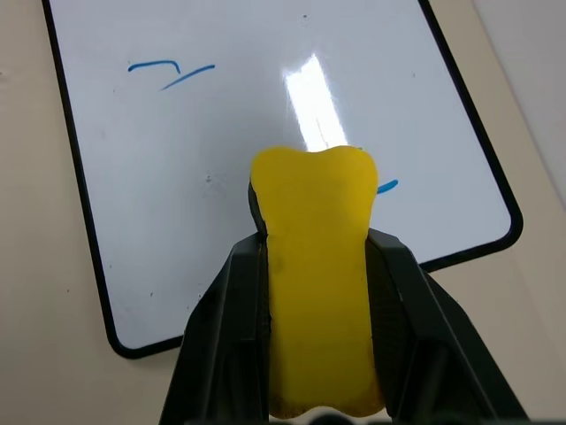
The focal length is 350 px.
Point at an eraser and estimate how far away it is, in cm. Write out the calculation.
Pixel: (317, 265)
Edge pixels: (313, 152), (320, 404)
Size in pixels = √((320 - 313)² + (404 - 152)²) = 252 px
Real size ≈ 6.2 cm
Depth = focal length · real size / size in pixels = 350 · 6.2 / 252 = 8.6 cm
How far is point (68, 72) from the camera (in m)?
0.21
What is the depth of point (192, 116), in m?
0.21
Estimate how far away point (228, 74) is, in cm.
21.0
